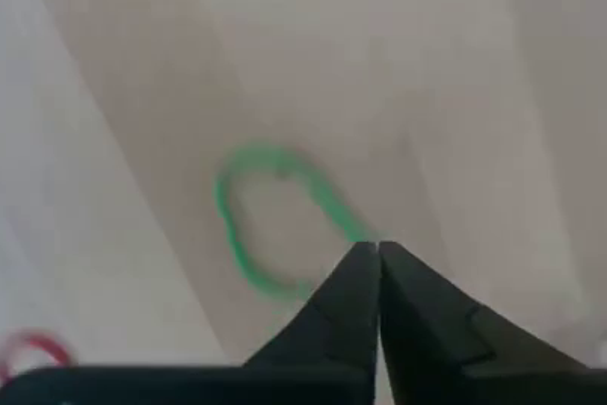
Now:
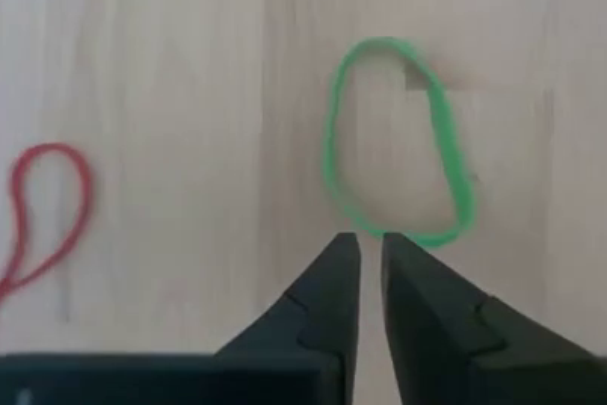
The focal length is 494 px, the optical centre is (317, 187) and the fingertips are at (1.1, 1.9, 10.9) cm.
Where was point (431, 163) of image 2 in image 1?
[330, 232]
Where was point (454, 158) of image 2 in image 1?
[351, 219]
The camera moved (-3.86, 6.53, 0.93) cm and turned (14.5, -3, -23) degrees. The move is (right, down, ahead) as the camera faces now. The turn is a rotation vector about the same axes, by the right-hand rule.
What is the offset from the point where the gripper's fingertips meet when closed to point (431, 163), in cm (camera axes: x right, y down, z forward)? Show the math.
Same point in image 1: (330, 232)
Lens distortion: small
With the camera's turn undone = (330, 232) rotated by (-14.5, 3, 23) degrees = (311, 368)
Disparity in y = 368 − 163 = 205 px
Pixels from centre = 368 − 187 = 181 px
Depth = (focal length × move down − pixels from centre × move ahead) ÷ disparity = (494 × 6.53 − 181 × 0.93) ÷ 205 = (3225.82 − 168.33) ÷ 205 = 3057.49 ÷ 205 = 14.9 cm
Right of the camera = (x − centre x) × depth ÷ focal length = (431 − 317) × 14.9 ÷ 494 = 3.4 cm
Down from the camera = (y − centre y) × depth ÷ focal length = (163 − 187) × 14.9 ÷ 494 = -0.7 cm
From the fingertips = (right, down, depth) − fingertips = (3.4, -0.7, 14.9) − (1.1, 1.9, 10.9) = (2.3, -2.6, 4.0) cm
Would closing now pinch that exact spot? no
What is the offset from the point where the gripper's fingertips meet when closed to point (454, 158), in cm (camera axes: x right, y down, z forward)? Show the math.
Same point in image 1: (351, 219)
Lens distortion: small
With the camera's turn undone = (351, 219) rotated by (-14.5, 3, 23) degrees = (337, 363)
Disparity in y = 363 − 158 = 205 px
Pixels from centre = 363 − 187 = 176 px
Depth = (focal length × move down − pixels from centre × move ahead) ÷ disparity = (494 × 6.53 − 176 × 0.93) ÷ 205 = (3225.82 − 163.68) ÷ 205 = 3062.14 ÷ 205 = 14.9 cm
Right of the camera = (x − centre x) × depth ÷ focal length = (454 − 317) × 14.9 ÷ 494 = 4.1 cm
Down from the camera = (y − centre y) × depth ÷ focal length = (158 − 187) × 14.9 ÷ 494 = -0.9 cm
From the fingertips = (right, down, depth) − fingertips = (4.1, -0.9, 14.9) − (1.1, 1.9, 10.9) = (3.0, -2.8, 4.0) cm
Would closing now pinch that exact spot? no
